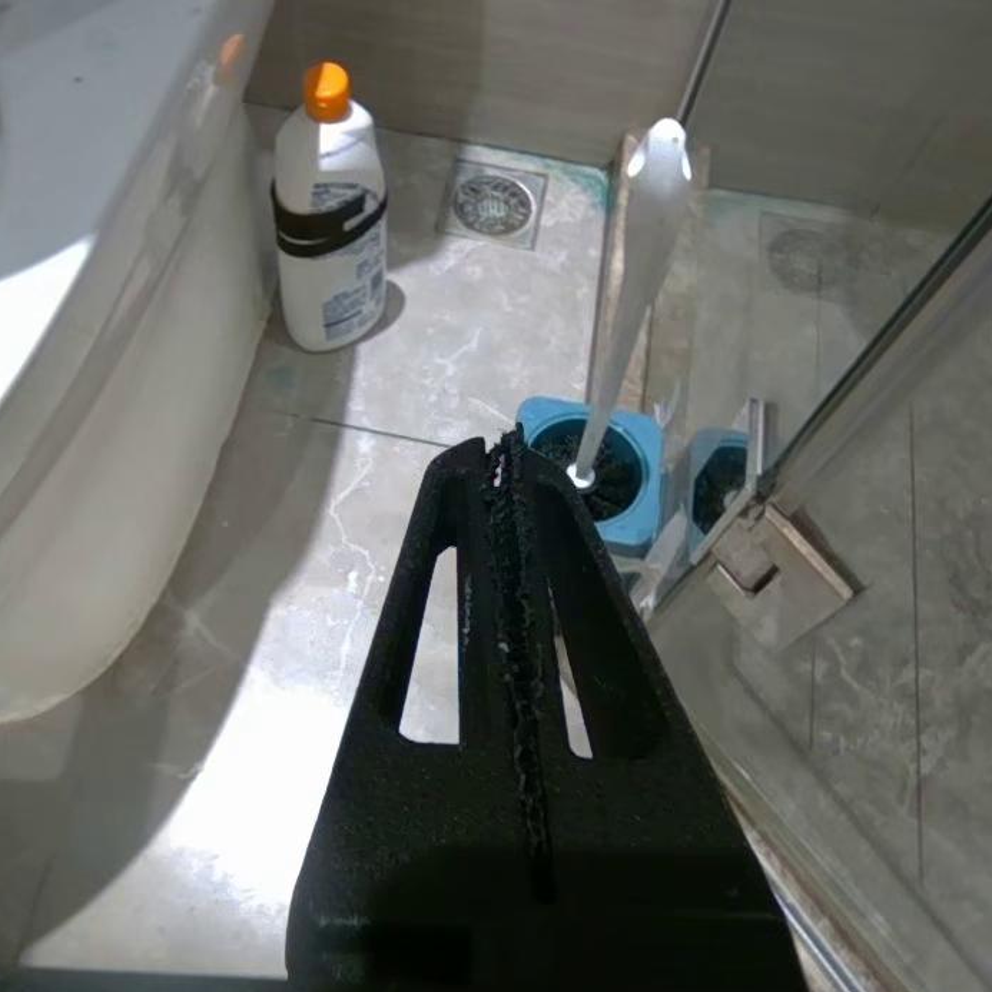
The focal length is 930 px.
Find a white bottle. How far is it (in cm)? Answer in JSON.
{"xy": [325, 155], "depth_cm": 62.9}
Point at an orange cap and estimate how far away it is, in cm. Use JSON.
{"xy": [325, 80], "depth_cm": 60.7}
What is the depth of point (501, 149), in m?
0.916
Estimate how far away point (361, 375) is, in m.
0.798
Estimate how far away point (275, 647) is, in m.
0.697
